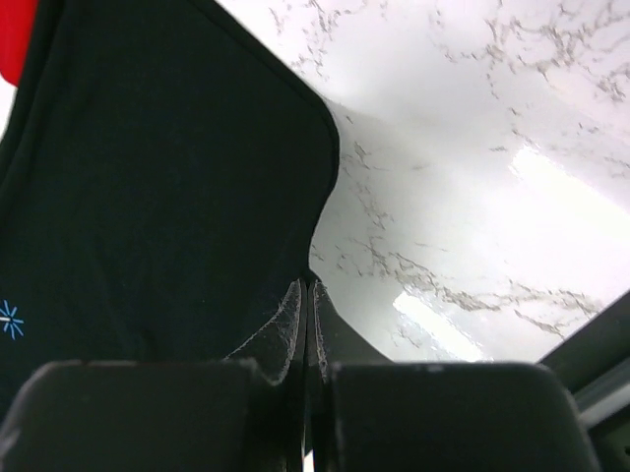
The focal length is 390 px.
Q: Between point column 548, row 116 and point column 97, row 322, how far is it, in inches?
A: The distance is about 17.2 in.
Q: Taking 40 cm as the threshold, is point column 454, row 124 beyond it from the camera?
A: no
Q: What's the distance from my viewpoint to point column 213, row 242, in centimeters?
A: About 31.9 cm from the camera.
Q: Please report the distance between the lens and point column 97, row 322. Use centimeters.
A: Somewhere near 40.5 cm.
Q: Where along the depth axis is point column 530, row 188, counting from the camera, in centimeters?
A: I'd say 21.9 cm.
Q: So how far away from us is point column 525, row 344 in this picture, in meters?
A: Roughly 0.241 m from the viewpoint.
